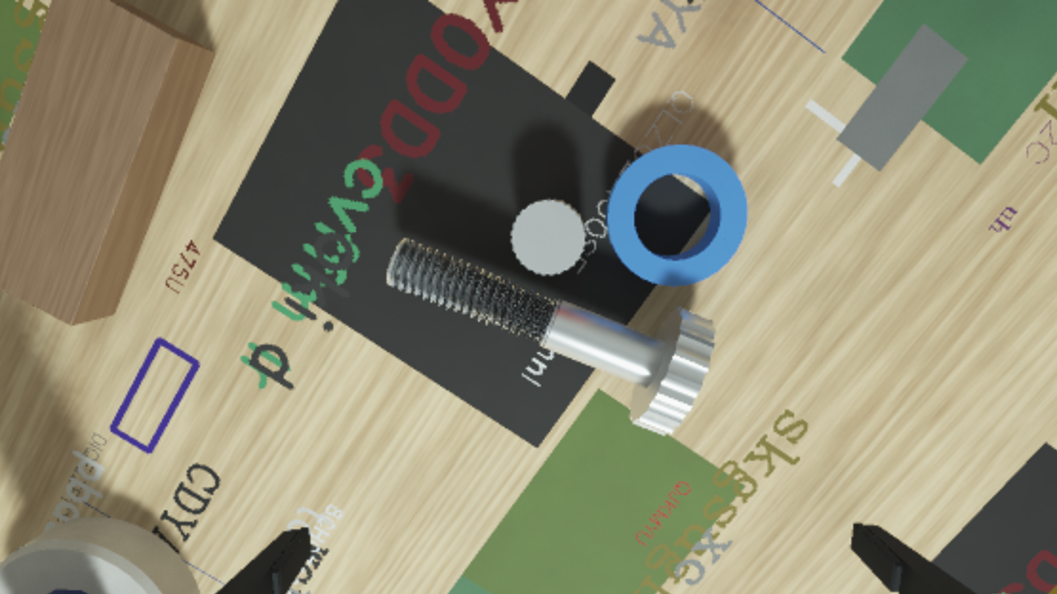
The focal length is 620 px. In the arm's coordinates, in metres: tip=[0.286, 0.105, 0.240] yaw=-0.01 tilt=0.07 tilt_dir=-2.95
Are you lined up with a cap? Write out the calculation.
Cap: pixel (549, 237)
Where the gripper would land: (580, 354)
Error right in the image ≈ -0.013 m
Error up in the image ≈ 0.051 m
Image right, in the arm's axes = (cos(yaw), sin(yaw)) = (cos(-0.01), sin(-0.01)) = (1.000, -0.010)
Image up, in the arm's axes = (-sin(yaw), cos(yaw)) = (0.010, 1.000)
Move = error right × image right + error up × image up = -0.013 × (1.000, -0.010) + 0.051 × (0.010, 1.000) = (-0.012, 0.051) m
Goal = tip + move = (0.286, 0.105) + (-0.012, 0.051) = (0.274, 0.156) m
Length of the move = √((-0.012)² + 0.051²) = 0.052 m
Lined up (within 0.02 m)? 0.052 ≥ 0.02, so no
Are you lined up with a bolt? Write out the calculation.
Bolt: pixel (574, 332)
Where the gripper would land: (580, 354)
Error right in the image ≈ -0.002 m
Error up in the image ≈ 0.017 m
Image right, in the arm's axes = (cos(yaw), sin(yaw)) = (cos(-0.01), sin(-0.01)) = (1.000, -0.010)
Image up, in the arm's axes = (-sin(yaw), cos(yaw)) = (0.010, 1.000)
Move = error right × image right + error up × image up = -0.002 × (1.000, -0.010) + 0.017 × (0.010, 1.000) = (-0.002, 0.017) m
Goal = tip + move = (0.286, 0.105) + (-0.002, 0.017) = (0.284, 0.122) m
Length of the move = √((-0.002)² + 0.017²) = 0.017 m
Lined up (within 0.02 m)? 0.017 < 0.02, so yes
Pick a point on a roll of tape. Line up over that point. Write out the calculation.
Roll of tape: pixel (717, 233)
Where the gripper would land: (580, 354)
Error right in the image ≈ 0.049 m
Error up in the image ≈ 0.052 m
Image right, in the arm's axes = (cos(yaw), sin(yaw)) = (cos(-0.01), sin(-0.01)) = (1.000, -0.010)
Image up, in the arm's axes = (-sin(yaw), cos(yaw)) = (0.010, 1.000)
Move = error right × image right + error up × image up = 0.049 × (1.000, -0.010) + 0.052 × (0.010, 1.000) = (0.050, 0.052) m
Goal = tip + move = (0.286, 0.105) + (0.050, 0.052) = (0.336, 0.157) m
Length of the move = √(0.050² + 0.052²) = 0.072 m
Already lined up (within 0.02 m)? 0.072 ≥ 0.02, so no
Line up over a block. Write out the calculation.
Block: pixel (88, 157)
Where the gripper would land: (580, 354)
Error right in the image ≈ -0.183 m
Error up in the image ≈ 0.077 m
Image right, in the arm's axes = (cos(yaw), sin(yaw)) = (cos(-0.01), sin(-0.01)) = (1.000, -0.010)
Image up, in the arm's axes = (-sin(yaw), cos(yaw)) = (0.010, 1.000)
Move = error right × image right + error up × image up = -0.183 × (1.000, -0.010) + 0.077 × (0.010, 1.000) = (-0.182, 0.079) m
Goal = tip + move = (0.286, 0.105) + (-0.182, 0.079) = (0.104, 0.184) m
Length of the move = √((-0.182)² + 0.079²) = 0.198 m
Already lined up (within 0.02 m)? 0.198 ≥ 0.02, so no
